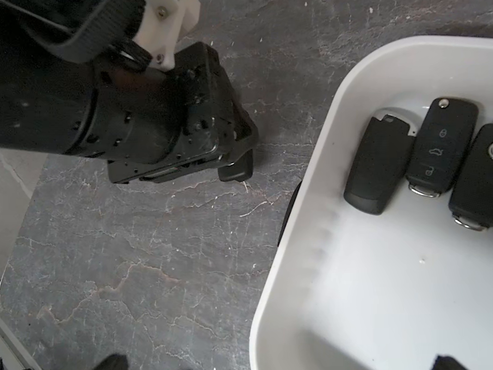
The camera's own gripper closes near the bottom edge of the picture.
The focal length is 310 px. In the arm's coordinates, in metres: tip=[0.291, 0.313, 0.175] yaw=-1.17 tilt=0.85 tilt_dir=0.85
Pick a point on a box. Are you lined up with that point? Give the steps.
Box: pixel (409, 298)
Where the gripper would land if it went straight down: (379, 321)
Gap right in the picture ≈ 0.023 m
Gap up in the picture ≈ 0.016 m
Picture right, in the arm's axes = (cos(yaw), sin(yaw)) = (cos(-1.17), sin(-1.17)) = (0.390, -0.921)
Picture up, in the arm's axes = (-sin(yaw), cos(yaw)) = (0.921, 0.390)
Move = gap right × picture right + gap up × picture up = 0.023 × (0.390, -0.921) + 0.016 × (0.921, 0.390) = (0.024, -0.015) m
New position = tip + move = (0.291, 0.313) + (0.024, -0.015) = (0.315, 0.298) m
Distance to move = √(0.024² + (-0.015)²) = 0.028 m
Lined up (within 0.02 m)? 0.028 ≥ 0.02, so no
